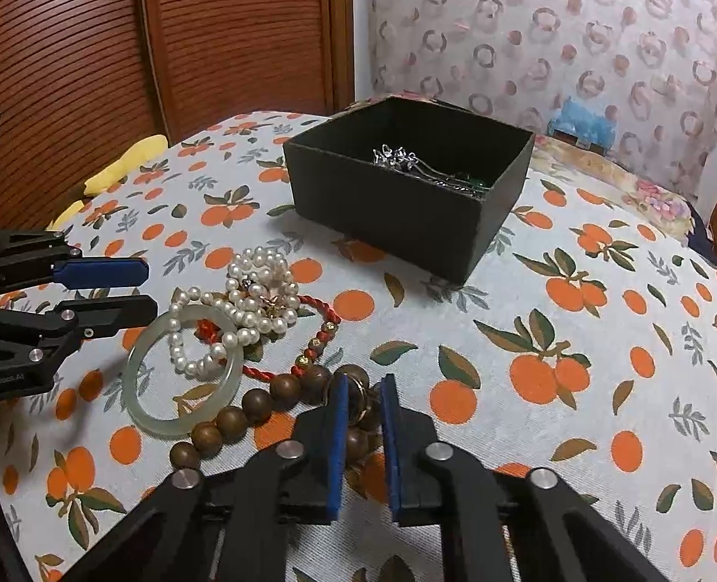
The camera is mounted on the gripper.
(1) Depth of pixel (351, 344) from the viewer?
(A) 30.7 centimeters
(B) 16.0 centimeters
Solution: (B) 16.0 centimeters
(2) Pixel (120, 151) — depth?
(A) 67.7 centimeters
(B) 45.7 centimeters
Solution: (A) 67.7 centimeters
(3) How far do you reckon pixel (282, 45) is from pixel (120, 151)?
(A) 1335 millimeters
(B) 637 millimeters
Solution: (B) 637 millimeters
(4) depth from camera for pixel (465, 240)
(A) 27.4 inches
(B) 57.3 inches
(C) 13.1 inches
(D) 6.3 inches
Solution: (D) 6.3 inches
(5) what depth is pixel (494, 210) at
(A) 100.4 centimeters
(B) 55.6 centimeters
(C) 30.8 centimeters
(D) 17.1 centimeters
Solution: (D) 17.1 centimeters
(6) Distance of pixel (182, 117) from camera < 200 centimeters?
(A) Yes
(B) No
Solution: (A) Yes
